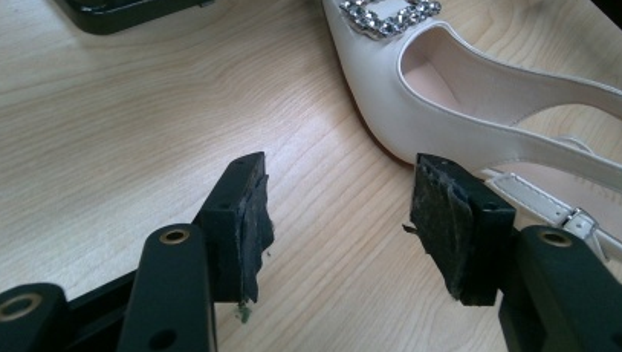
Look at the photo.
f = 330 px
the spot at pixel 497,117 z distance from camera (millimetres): 200
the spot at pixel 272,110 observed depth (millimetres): 184
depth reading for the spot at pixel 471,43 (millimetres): 279
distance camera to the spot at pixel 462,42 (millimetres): 200
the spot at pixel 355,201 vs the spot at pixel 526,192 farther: spot at pixel 355,201
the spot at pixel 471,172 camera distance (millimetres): 163
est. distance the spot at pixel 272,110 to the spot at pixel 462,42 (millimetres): 122
